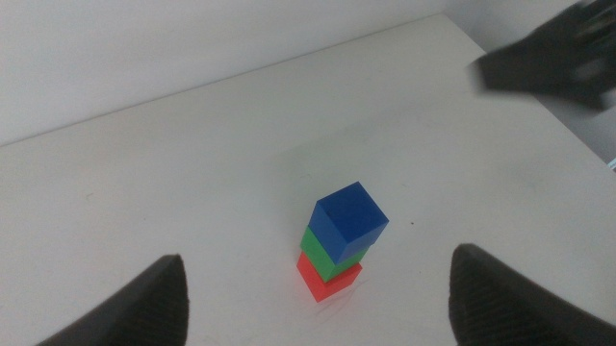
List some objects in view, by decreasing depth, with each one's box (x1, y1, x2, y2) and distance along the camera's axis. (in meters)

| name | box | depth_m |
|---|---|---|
| red cube | [297, 252, 362, 302] | 0.482 |
| green cube | [300, 227, 368, 282] | 0.448 |
| blue cube | [309, 182, 389, 264] | 0.398 |

